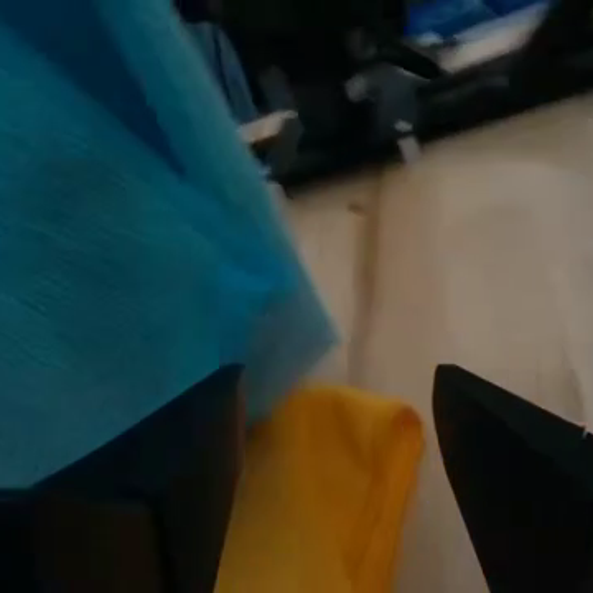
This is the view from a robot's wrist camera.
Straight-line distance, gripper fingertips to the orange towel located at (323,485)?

About 8.9 cm.

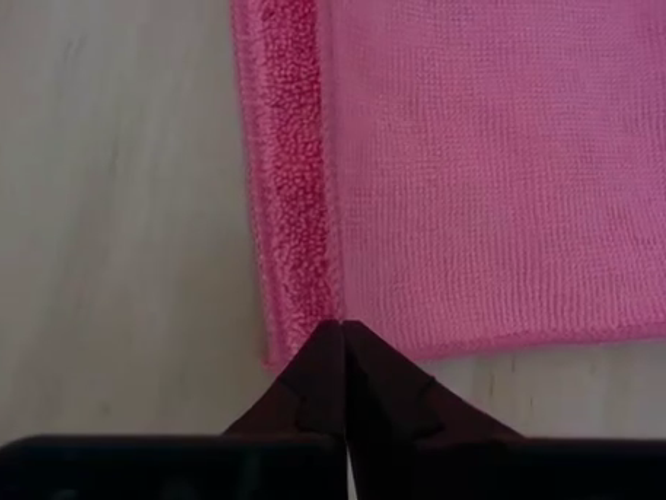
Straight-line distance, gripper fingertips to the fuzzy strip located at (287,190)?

About 4.2 cm.

